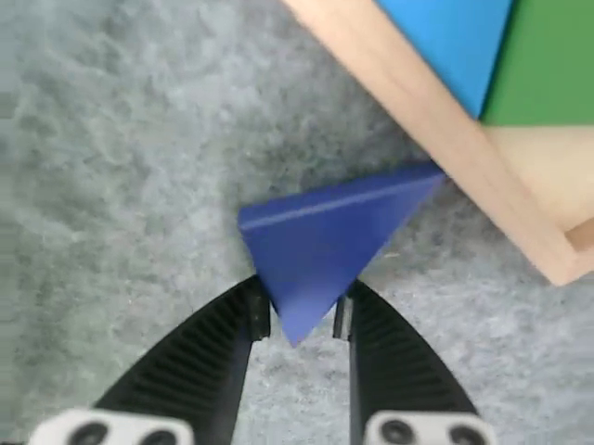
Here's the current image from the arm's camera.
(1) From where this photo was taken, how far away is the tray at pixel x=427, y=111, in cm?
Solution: 8.9
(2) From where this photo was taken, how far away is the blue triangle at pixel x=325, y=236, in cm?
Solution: 10.7
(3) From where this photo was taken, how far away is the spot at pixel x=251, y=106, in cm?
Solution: 9.7
